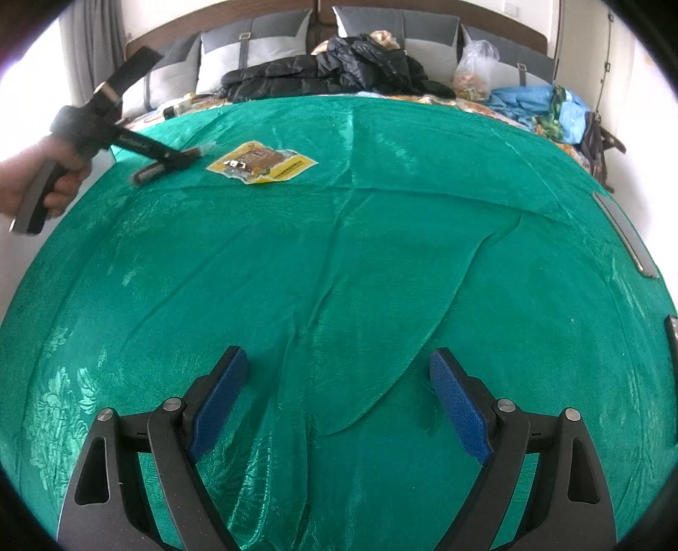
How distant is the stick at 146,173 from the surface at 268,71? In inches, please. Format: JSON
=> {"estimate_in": 31.7}
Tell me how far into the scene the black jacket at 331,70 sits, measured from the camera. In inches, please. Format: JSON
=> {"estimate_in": 27.5}
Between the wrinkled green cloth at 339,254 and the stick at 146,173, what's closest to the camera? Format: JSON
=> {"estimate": "wrinkled green cloth"}
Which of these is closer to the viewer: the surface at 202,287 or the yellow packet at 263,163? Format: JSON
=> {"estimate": "surface at 202,287"}
